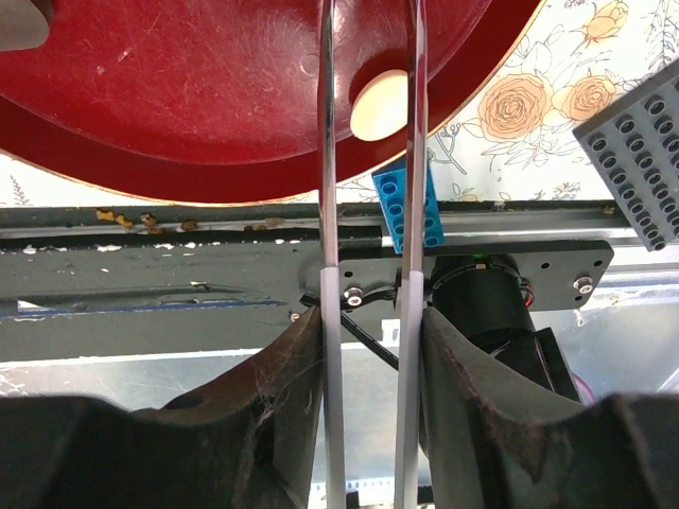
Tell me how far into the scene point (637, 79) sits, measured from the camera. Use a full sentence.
The camera sees point (637, 79) at a depth of 23.2 centimeters.
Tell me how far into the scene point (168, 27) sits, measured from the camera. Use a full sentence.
The camera sees point (168, 27) at a depth of 20.8 centimeters.
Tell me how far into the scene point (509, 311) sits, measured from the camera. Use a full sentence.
The camera sees point (509, 311) at a depth of 28.1 centimeters.
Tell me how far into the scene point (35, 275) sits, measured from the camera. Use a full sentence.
The camera sees point (35, 275) at a depth of 32.1 centimeters.
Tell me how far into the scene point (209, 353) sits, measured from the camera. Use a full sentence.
The camera sees point (209, 353) at a depth of 39.1 centimeters.
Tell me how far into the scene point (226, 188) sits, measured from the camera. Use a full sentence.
The camera sees point (226, 188) at a depth of 25.1 centimeters.
